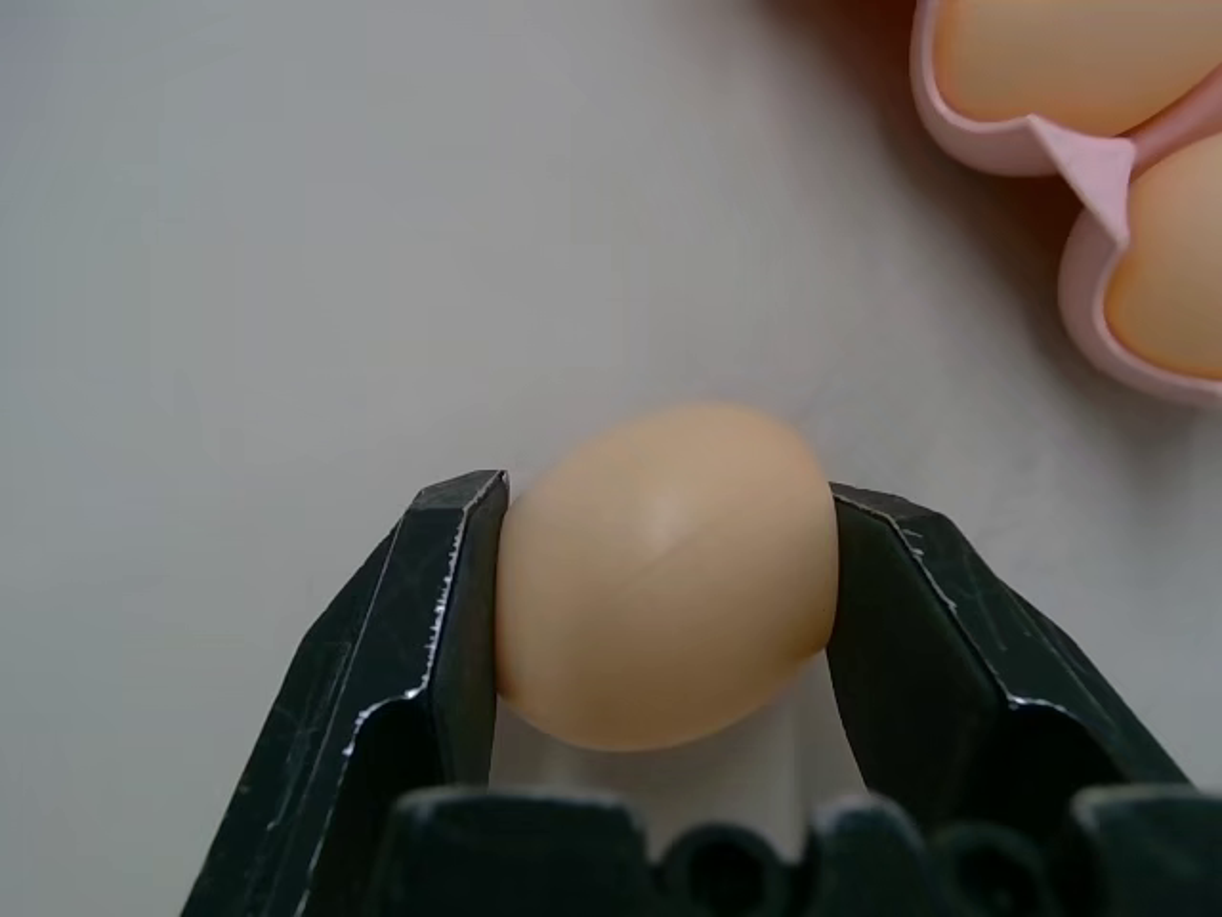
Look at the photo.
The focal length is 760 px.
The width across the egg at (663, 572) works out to 3.8 cm.
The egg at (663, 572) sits 7.6 cm from the camera.
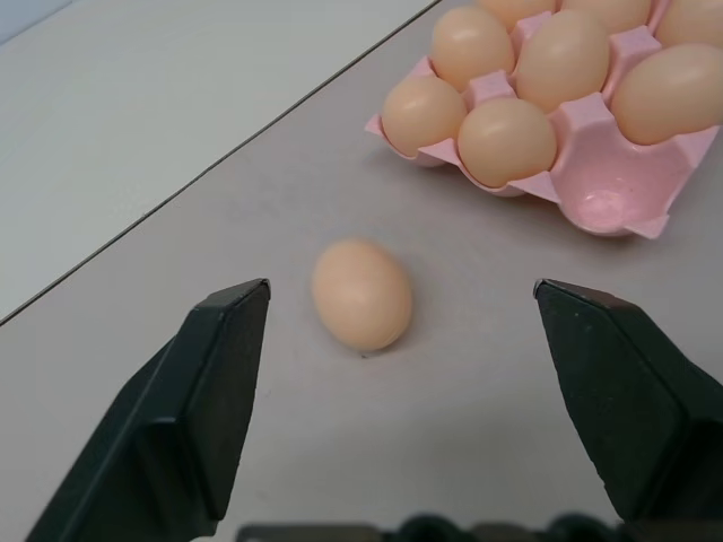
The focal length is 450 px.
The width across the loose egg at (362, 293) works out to 4.5 cm.
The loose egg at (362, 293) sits 16.5 cm from the camera.
